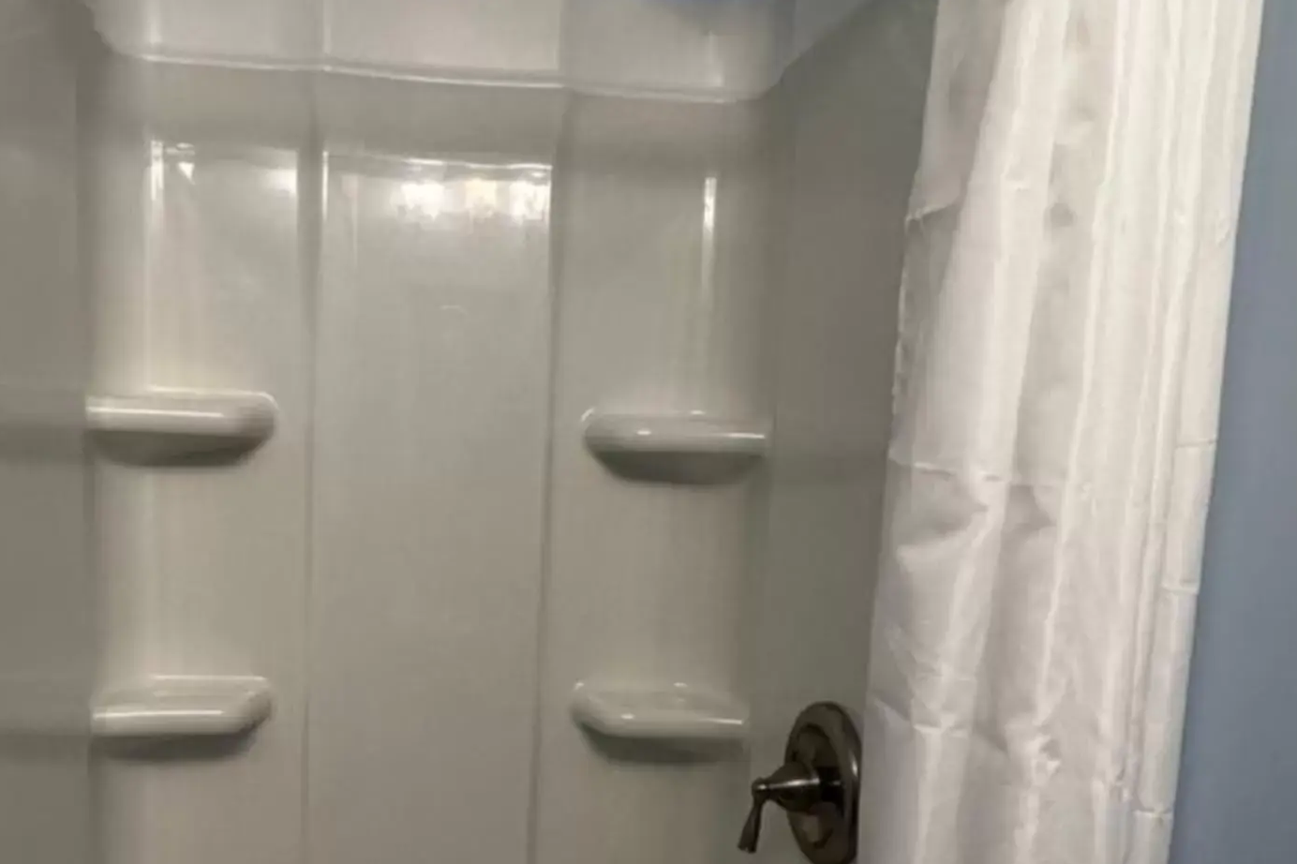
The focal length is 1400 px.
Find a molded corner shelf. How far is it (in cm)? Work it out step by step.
Location: (183, 421)
Edges: (90, 424), (275, 421)
Span in pixels = √((275 − 90)² + (424 − 421)²) = 185 px
True span ≈ 21.9 cm
Depth = focal length × true span ÷ span in pixels = 1400 × 21.9 ÷ 185 = 165.7 cm
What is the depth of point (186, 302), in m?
1.69
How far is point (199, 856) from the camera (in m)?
1.80
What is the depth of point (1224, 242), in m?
0.95
